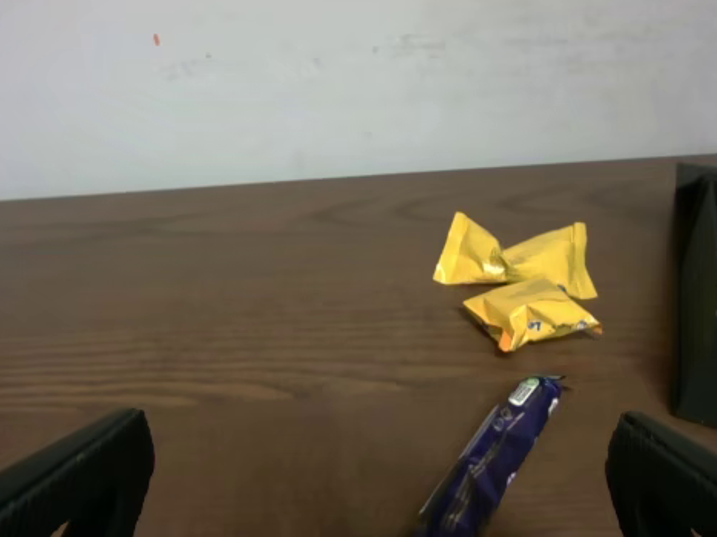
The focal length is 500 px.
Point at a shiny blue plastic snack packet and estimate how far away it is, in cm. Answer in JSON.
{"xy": [465, 499], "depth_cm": 21.6}
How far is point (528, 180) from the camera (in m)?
0.57
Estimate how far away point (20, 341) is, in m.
0.37
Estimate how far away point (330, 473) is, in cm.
26.8
